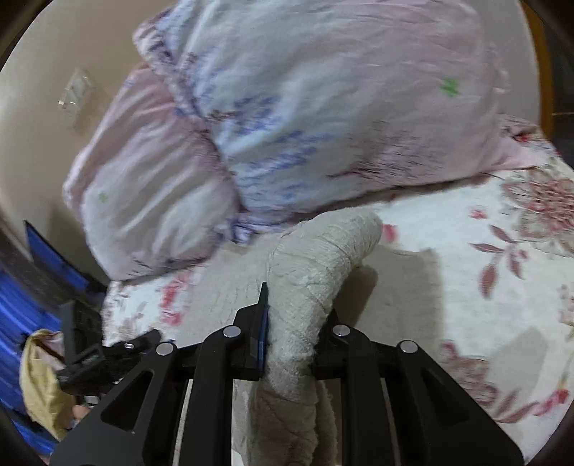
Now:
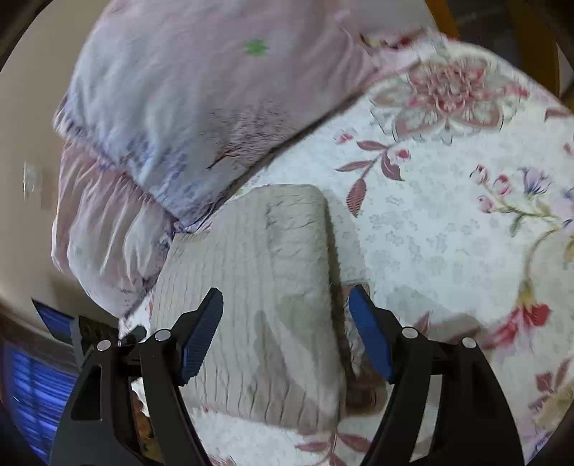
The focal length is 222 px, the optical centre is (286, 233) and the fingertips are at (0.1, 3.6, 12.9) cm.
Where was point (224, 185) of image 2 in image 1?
[330, 200]
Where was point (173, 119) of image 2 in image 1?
[326, 102]
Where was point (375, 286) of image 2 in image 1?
[491, 364]
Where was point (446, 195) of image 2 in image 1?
[544, 303]
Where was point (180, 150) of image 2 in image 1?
[313, 141]
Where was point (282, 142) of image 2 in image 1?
[412, 185]
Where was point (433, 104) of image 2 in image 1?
[544, 216]
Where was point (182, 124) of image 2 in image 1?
[335, 114]
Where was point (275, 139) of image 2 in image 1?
[411, 181]
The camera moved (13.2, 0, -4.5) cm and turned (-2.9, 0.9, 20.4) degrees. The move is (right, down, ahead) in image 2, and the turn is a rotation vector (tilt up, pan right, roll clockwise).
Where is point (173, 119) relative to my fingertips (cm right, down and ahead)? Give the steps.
In image 1: (326, 102)
Lens distortion: too large to triangulate
Depth ~ 22.9 cm
Right of the camera ~ -14.4 cm
Down from the camera ~ -14.5 cm
From the fingertips = (right, down, depth) - fingertips = (-14.4, -14.5, 22.9) - (0.1, 3.6, 12.9) = (-14.5, -18.1, 10.0) cm
Between the fingers? no
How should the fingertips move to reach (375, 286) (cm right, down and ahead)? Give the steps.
In image 1: (491, 364)
Lens distortion: too large to triangulate
Depth ~ 14.9 cm
Right of the camera ~ 6.4 cm
Down from the camera ~ 3.9 cm
From the fingertips = (right, down, depth) - fingertips = (6.4, 3.9, 14.9) - (0.1, 3.6, 12.9) = (6.3, 0.3, 2.0) cm
Between the fingers? no
